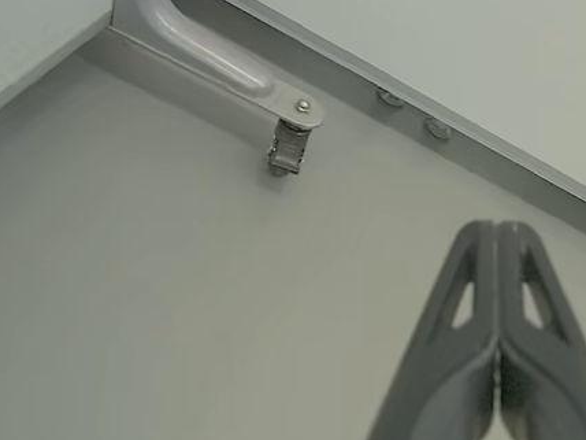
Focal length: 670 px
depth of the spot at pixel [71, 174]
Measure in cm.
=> 65.2
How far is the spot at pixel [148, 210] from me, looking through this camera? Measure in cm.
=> 65.0
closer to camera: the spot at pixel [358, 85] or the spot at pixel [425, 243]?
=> spot at pixel [425, 243]
